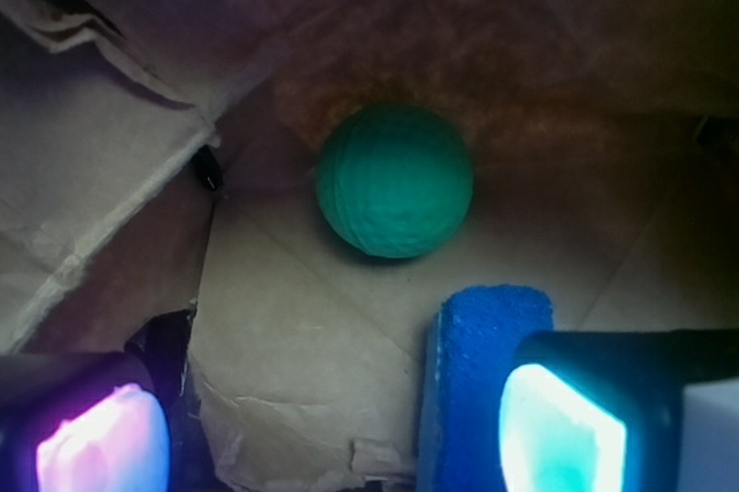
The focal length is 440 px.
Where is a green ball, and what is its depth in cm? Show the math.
Location: (394, 178)
Edges: (315, 182), (474, 182)
Size in pixels = 474 − 315 = 159 px
True size ≈ 3.9 cm
Depth = focal length × true size / size in pixels = 440 × 3.9 / 159 = 10.8 cm
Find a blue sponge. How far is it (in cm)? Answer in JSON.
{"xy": [479, 390], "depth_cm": 8.4}
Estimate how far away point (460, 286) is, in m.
0.119
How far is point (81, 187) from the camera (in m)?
0.073
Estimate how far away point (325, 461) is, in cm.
9.3
